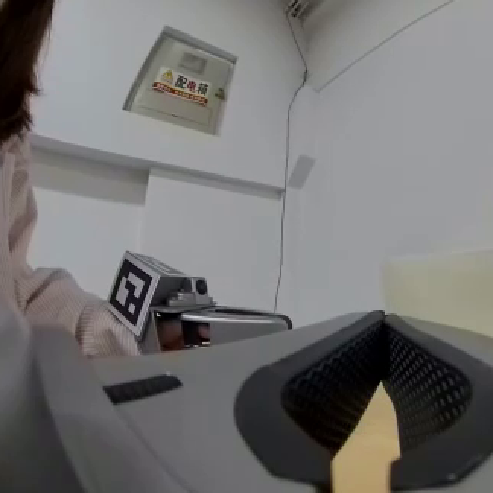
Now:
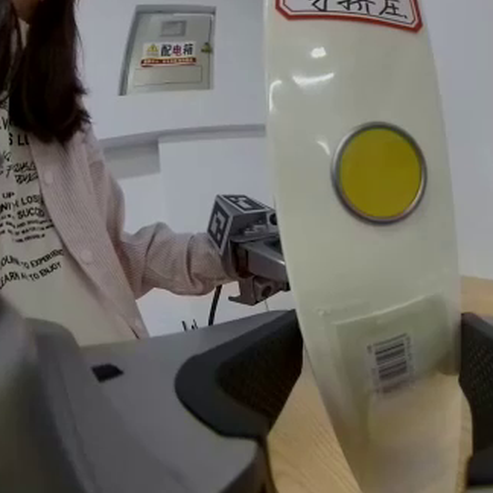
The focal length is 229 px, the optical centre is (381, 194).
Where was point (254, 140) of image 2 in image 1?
[247, 198]
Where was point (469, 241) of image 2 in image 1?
hidden
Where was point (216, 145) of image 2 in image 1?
[208, 193]
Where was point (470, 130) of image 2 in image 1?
[470, 222]
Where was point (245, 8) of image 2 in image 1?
[263, 68]
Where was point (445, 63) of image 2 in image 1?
[451, 165]
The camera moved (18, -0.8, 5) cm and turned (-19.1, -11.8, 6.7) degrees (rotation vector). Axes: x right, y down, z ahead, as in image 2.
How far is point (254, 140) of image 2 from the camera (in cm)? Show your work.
In image 1: (247, 198)
Lens distortion: too large to triangulate
Estimated depth ≈ 101.7 cm
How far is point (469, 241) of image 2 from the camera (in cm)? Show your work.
In image 1: hidden, so can't triangulate
Estimated depth ≈ 60.7 cm
